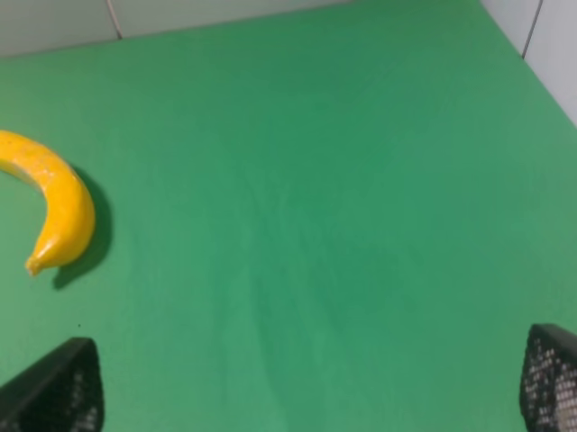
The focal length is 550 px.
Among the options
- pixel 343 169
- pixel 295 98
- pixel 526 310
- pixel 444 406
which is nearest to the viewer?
pixel 444 406

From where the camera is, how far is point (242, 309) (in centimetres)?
41.9

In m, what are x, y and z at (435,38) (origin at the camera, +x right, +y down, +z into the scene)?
(0.163, -0.202, 0.624)

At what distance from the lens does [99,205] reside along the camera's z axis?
0.49 m

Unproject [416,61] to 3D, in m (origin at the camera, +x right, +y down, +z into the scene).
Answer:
(0.136, -0.168, 0.598)

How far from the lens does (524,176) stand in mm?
488

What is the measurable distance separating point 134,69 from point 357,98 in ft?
0.82

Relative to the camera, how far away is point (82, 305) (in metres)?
0.43

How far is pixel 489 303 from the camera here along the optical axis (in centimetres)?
41.3

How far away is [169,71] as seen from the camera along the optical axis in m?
0.61

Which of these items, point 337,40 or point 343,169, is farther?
point 337,40

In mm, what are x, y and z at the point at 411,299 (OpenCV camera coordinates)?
(92, 63, 419)

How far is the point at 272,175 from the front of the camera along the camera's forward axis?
0.50 meters

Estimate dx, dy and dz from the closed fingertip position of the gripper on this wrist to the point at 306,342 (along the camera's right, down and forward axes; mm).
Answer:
(10, 62, 280)

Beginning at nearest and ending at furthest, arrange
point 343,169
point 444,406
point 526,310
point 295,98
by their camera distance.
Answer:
point 444,406, point 526,310, point 343,169, point 295,98

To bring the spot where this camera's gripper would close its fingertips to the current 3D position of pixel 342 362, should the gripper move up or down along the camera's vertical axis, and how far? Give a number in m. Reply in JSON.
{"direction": "down", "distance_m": 0.073}

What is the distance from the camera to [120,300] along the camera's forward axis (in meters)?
0.43

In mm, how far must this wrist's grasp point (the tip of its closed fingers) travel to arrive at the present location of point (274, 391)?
274

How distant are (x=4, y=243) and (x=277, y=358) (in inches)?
10.05

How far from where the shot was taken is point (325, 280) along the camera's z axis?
1.417 feet

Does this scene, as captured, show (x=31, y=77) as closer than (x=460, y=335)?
No

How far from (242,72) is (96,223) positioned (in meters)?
0.24

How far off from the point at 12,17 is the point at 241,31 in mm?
250

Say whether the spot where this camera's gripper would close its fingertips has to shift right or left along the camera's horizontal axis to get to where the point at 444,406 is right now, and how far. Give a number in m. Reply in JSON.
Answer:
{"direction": "right", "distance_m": 0.100}

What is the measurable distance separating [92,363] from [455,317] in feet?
1.10

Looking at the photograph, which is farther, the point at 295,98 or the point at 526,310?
the point at 295,98

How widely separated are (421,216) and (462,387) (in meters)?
0.15
